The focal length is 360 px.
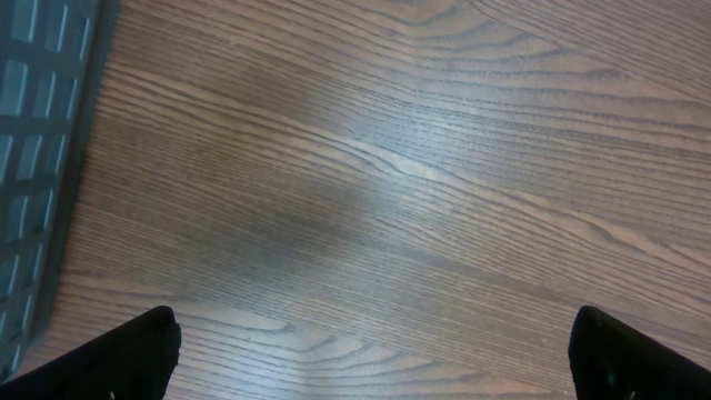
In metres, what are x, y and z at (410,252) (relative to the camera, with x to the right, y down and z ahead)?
(0.044, 0.043, 0.303)

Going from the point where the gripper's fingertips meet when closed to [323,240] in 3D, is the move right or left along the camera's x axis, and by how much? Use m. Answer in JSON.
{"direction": "left", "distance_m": 0.027}

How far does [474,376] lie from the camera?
32.5cm

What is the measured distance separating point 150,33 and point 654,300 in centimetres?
48.1

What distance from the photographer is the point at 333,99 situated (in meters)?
0.279

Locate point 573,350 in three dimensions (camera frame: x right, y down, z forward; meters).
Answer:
(0.053, 0.036, 0.087)

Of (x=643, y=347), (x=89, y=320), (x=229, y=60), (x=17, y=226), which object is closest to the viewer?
(x=643, y=347)

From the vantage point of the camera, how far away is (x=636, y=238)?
12.52 inches

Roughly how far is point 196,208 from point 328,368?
0.175 m

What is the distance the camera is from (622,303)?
326mm

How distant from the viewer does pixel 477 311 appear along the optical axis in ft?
1.035

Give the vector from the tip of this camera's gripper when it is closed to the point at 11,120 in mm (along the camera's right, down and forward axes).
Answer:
(-171, -74, 83)

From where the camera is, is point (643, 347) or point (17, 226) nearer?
point (643, 347)

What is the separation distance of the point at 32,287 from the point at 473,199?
0.327 meters

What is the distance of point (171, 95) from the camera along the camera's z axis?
0.269m

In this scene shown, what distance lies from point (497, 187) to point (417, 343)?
0.152 m

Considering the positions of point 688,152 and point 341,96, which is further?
point 688,152

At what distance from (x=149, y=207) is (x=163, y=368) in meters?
0.227

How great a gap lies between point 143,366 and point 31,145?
0.188 meters

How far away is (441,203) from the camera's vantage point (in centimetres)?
29.9

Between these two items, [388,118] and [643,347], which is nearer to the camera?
[643,347]

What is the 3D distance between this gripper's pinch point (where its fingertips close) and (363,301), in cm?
21.7

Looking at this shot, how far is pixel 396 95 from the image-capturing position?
11.12 inches

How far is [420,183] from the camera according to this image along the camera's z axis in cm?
29.5

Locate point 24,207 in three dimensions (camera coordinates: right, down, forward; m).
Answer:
(-0.193, 0.003, 0.207)

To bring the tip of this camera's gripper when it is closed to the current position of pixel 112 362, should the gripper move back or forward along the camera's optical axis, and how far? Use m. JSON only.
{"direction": "back", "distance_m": 0.024}

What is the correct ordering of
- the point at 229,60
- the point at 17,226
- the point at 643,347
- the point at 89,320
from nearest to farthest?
the point at 643,347
the point at 17,226
the point at 229,60
the point at 89,320
